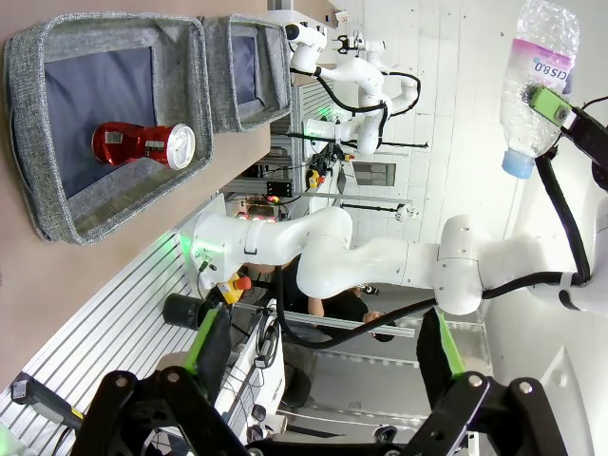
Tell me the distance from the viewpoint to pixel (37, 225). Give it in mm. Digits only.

281

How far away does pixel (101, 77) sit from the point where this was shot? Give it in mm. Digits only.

336

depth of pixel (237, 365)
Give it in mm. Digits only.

989

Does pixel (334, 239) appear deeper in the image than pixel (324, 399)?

No

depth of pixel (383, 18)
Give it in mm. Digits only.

2823

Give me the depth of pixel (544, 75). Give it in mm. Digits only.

217

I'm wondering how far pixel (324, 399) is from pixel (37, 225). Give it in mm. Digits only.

3076

